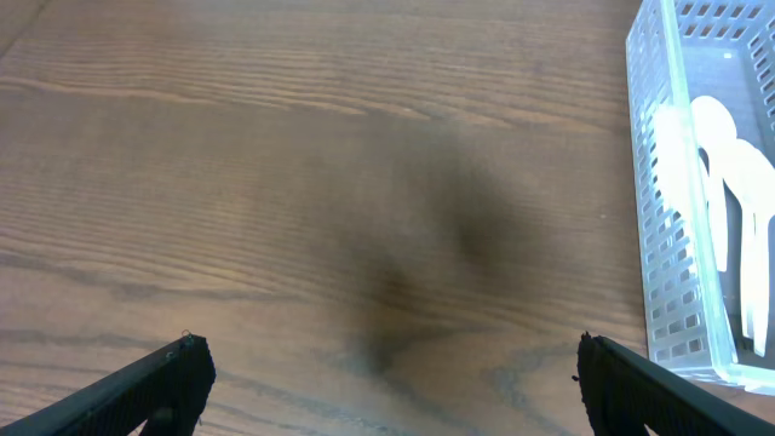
In which direction and by how much should the end effector translate sideways to align with the white spoon seen at column 715, row 127? Round it.
My estimate is 28 cm right.
how far in front of the tool tip is the white spoon seen at column 715, row 127, along the approach
Round it.
26 cm.
